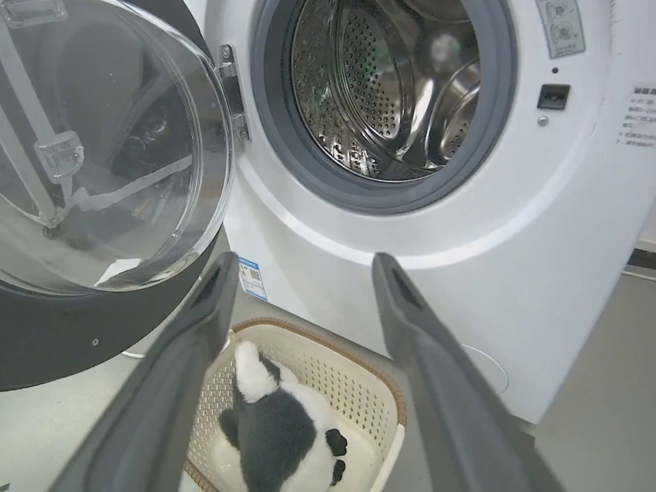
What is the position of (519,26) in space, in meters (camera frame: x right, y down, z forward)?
(0.166, -0.191, 0.296)

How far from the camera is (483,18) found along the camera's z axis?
0.302 meters

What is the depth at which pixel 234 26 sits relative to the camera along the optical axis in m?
0.446

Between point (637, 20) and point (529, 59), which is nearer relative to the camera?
point (637, 20)

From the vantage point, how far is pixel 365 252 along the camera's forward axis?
1.731ft

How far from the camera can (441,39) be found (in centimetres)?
64.9

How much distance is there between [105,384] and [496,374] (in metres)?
0.716

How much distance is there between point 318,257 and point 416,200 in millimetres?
201

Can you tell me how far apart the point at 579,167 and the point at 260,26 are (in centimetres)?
39.5

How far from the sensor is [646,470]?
1.572 ft

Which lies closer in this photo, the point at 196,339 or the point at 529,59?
the point at 196,339

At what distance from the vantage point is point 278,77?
19.28 inches

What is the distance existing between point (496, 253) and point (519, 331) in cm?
11.6

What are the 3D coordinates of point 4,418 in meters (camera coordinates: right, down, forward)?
(-0.639, 0.344, 0.578)

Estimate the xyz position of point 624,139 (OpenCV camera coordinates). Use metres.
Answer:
(0.241, -0.087, 0.284)

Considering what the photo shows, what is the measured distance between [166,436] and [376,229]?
0.454 meters

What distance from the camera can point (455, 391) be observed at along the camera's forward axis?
6.8 cm

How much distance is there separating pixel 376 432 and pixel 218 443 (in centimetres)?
25.4

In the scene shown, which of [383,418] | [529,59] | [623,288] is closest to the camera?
[529,59]

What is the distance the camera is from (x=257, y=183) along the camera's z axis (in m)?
0.573

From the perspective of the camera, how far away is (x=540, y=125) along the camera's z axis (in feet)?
1.070

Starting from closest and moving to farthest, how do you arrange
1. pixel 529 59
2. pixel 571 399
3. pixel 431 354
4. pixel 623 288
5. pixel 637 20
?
pixel 431 354
pixel 637 20
pixel 529 59
pixel 571 399
pixel 623 288

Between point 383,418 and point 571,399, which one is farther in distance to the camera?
point 571,399
